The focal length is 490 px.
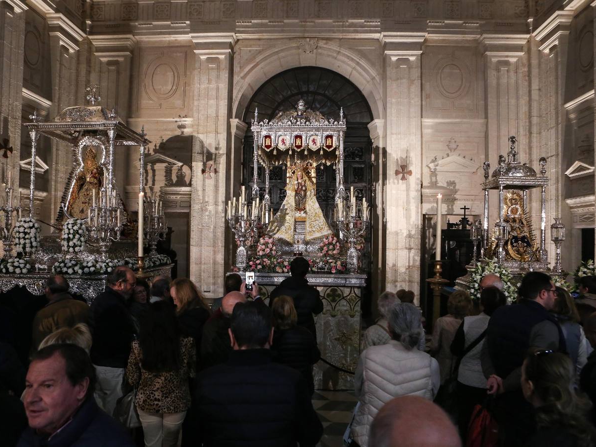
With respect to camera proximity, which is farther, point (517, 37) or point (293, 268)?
point (517, 37)

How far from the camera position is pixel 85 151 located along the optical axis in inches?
399

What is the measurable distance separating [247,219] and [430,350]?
16.6 ft

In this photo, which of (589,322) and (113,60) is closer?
(589,322)

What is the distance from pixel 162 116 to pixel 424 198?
716 centimetres

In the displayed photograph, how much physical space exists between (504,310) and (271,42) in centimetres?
1088

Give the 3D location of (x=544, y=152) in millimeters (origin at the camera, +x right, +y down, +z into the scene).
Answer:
(5948, -1723, 11865)

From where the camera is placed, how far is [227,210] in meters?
12.1

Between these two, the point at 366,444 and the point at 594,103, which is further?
the point at 594,103

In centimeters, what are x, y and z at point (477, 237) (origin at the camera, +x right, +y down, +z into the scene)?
(338, 27, 925)

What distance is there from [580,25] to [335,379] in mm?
9467

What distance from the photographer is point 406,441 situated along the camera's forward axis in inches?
51.7

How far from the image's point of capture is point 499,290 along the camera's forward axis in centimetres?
421

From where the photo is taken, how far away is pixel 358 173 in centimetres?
1342

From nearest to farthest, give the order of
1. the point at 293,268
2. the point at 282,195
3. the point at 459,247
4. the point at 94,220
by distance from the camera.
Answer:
the point at 293,268
the point at 94,220
the point at 459,247
the point at 282,195

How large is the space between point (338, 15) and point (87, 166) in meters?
7.23

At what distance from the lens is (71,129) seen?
31.7 ft

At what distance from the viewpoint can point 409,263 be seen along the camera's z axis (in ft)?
38.9

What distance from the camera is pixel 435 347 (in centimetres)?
469

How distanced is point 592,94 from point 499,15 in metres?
3.67

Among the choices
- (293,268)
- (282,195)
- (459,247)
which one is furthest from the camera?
(282,195)

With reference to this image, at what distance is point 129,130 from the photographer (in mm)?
9876

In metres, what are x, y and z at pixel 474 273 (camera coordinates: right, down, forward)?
(2.78, 0.79, 7.72)
